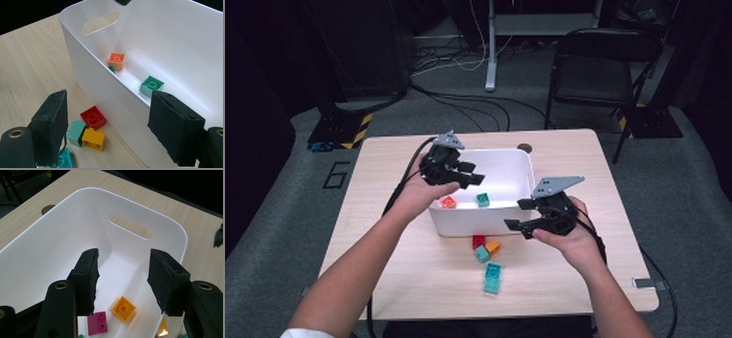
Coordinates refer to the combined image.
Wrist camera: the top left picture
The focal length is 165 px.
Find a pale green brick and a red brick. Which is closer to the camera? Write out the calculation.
Pale green brick: pixel (76, 133), depth ≈ 25.2 cm
Red brick: pixel (93, 116), depth ≈ 28.4 cm
Depths: 25.2 < 28.4
Closer: pale green brick
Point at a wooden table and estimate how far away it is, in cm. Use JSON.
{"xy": [21, 65], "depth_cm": 40.2}
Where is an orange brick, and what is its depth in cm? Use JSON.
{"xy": [117, 60], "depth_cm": 34.7}
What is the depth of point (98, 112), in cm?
28.6
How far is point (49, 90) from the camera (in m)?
0.35
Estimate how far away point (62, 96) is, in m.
0.08
